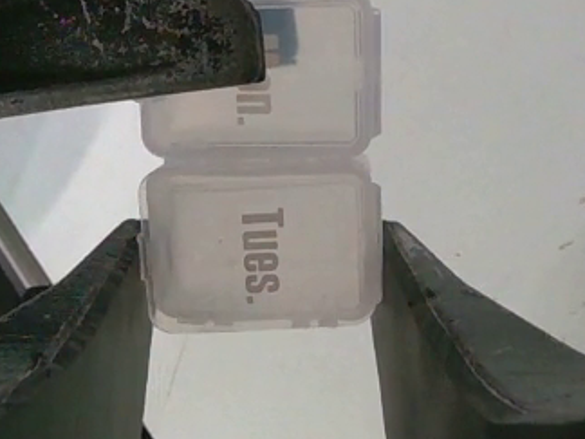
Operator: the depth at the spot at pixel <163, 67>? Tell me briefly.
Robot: Roughly 11.8 cm.
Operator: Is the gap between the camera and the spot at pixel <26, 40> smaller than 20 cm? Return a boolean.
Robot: True
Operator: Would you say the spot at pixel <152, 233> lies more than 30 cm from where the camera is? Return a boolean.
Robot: False
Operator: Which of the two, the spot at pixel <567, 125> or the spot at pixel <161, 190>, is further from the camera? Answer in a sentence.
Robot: The spot at pixel <567, 125> is farther.
